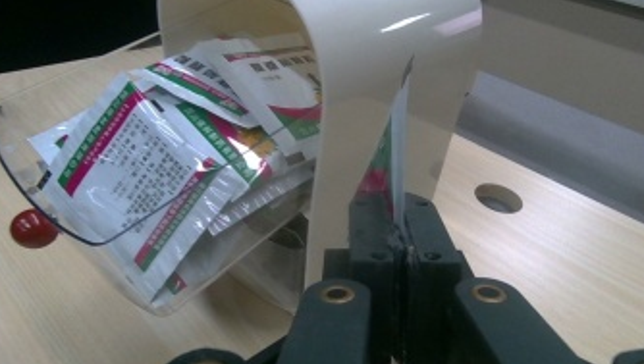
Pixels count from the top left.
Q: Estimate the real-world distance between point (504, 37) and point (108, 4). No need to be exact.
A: Approx. 127 centimetres
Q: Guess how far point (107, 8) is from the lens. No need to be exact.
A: Approx. 86 centimetres
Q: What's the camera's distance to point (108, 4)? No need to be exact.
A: Approx. 86 centimetres
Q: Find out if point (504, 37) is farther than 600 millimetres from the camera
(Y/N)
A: Y
